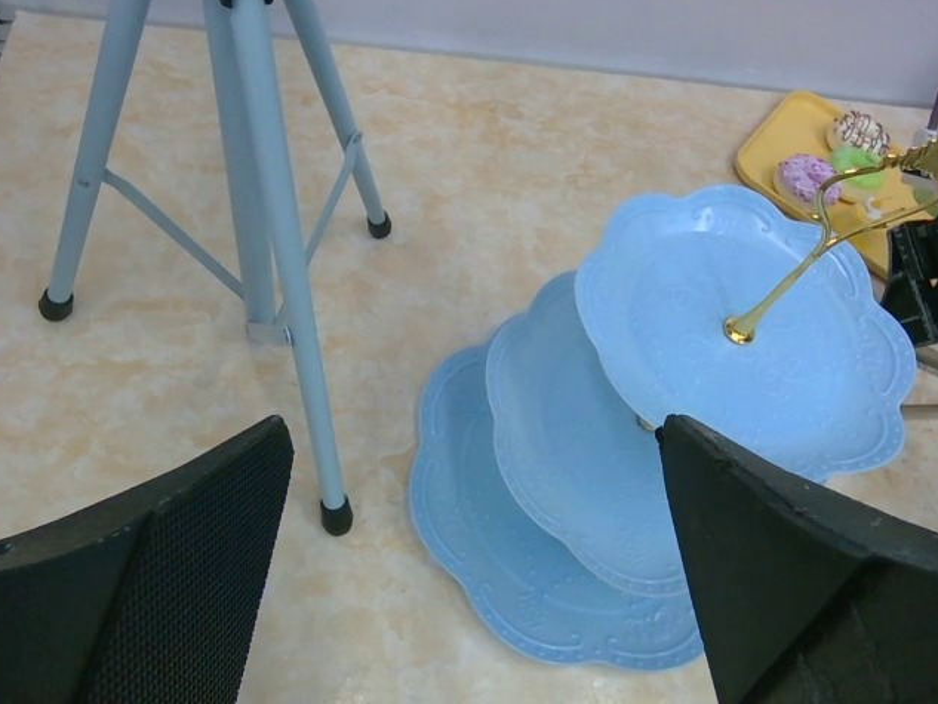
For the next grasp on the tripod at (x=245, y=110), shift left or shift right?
Left
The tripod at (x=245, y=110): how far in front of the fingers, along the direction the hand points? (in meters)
Approx. 0.16 m
